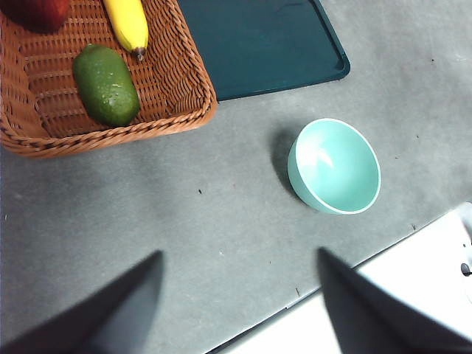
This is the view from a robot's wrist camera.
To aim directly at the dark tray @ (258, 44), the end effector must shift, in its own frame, up.
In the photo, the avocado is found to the left of the gripper.
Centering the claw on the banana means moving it 12 centimeters to the left and 10 centimeters up.
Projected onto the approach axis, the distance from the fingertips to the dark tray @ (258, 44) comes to 41 centimeters.
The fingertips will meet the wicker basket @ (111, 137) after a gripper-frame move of 11 centimeters to the left, 0 centimeters up and 18 centimeters forward.
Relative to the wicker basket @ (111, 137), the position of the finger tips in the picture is lower.
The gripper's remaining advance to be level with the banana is 28 centimeters.
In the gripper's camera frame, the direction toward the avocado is up.
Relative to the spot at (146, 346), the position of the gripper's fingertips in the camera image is higher.
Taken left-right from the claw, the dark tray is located 2 centimeters to the right.
